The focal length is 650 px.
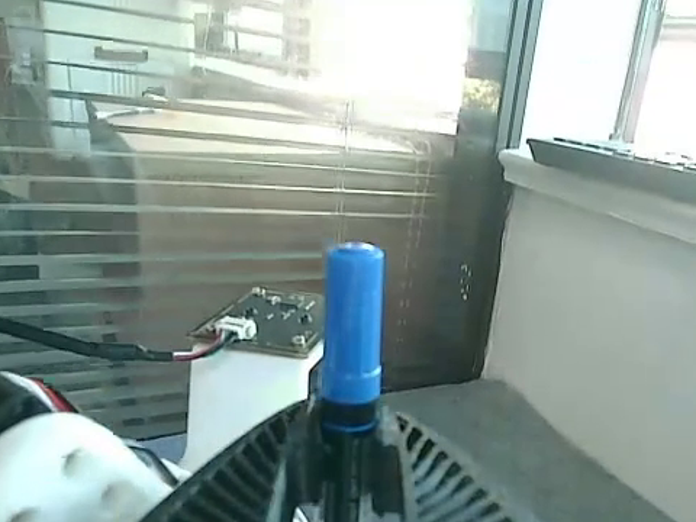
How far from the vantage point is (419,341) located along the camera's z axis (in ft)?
2.590

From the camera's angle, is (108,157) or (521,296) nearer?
(108,157)

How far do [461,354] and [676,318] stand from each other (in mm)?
297

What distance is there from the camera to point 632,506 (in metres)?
0.556

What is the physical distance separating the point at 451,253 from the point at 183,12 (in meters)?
0.380

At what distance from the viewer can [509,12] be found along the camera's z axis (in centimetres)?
71.1

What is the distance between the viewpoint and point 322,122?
0.673 meters

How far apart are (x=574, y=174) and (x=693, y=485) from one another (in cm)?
30.1

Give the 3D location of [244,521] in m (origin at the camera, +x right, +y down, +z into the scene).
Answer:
(-0.015, 0.037, 0.093)

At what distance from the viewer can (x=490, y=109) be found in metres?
0.736

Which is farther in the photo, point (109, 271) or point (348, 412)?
point (109, 271)

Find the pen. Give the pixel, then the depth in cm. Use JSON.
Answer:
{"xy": [350, 325], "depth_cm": 11.8}

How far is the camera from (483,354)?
814 mm

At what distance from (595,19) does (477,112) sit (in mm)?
167

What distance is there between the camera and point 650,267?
0.571 metres

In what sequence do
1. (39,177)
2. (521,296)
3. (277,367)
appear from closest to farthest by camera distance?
1. (277,367)
2. (39,177)
3. (521,296)

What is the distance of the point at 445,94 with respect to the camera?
717 millimetres

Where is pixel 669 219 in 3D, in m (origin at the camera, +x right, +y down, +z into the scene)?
(0.268, -0.035, 0.535)
